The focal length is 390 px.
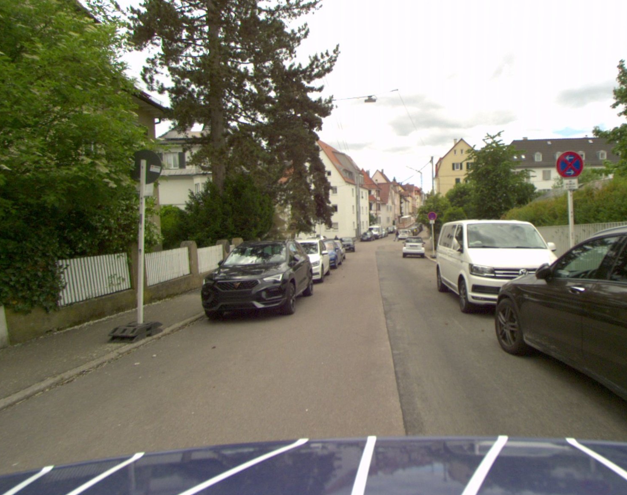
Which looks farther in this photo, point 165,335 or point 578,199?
point 578,199

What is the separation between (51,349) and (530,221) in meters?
14.0

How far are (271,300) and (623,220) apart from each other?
843 cm

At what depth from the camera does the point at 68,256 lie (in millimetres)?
9491

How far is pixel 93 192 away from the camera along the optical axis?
633cm

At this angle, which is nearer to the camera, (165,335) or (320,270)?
(165,335)

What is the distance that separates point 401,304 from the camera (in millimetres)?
9376

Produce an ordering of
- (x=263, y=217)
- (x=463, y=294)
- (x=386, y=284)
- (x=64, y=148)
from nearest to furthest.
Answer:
1. (x=64, y=148)
2. (x=463, y=294)
3. (x=386, y=284)
4. (x=263, y=217)

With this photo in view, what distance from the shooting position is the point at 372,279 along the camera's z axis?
15.1 m

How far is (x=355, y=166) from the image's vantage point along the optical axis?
6588cm

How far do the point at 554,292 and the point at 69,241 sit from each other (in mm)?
8464

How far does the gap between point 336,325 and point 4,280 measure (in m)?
5.26

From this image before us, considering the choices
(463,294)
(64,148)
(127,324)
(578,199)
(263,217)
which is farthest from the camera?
(263,217)

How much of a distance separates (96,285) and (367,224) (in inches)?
2630

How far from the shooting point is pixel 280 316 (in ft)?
26.8

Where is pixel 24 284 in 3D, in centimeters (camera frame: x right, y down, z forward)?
(-448, 58, 700)

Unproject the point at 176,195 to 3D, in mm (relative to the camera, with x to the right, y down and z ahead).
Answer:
(-12326, -4919, 39083)

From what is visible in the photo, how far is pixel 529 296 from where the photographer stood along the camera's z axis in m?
4.03

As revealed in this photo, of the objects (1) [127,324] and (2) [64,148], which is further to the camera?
(1) [127,324]

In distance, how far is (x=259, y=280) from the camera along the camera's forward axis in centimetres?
790

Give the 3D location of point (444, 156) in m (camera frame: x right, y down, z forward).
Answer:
(26.45, -17.93, 73.37)

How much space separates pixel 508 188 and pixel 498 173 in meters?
2.03

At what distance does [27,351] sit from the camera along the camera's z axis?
7035 millimetres
